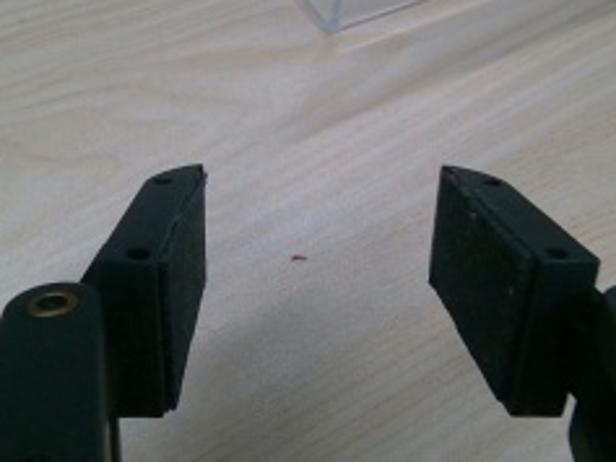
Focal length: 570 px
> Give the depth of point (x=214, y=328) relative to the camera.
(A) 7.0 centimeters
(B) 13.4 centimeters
B
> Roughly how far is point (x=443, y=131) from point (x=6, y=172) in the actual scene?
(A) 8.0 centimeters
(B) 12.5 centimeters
B
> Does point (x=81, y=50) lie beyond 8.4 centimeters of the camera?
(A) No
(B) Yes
B
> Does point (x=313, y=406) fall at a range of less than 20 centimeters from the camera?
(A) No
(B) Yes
B
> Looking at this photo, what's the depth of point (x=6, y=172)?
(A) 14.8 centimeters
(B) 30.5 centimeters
A
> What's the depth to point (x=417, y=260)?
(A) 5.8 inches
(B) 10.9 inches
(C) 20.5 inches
A
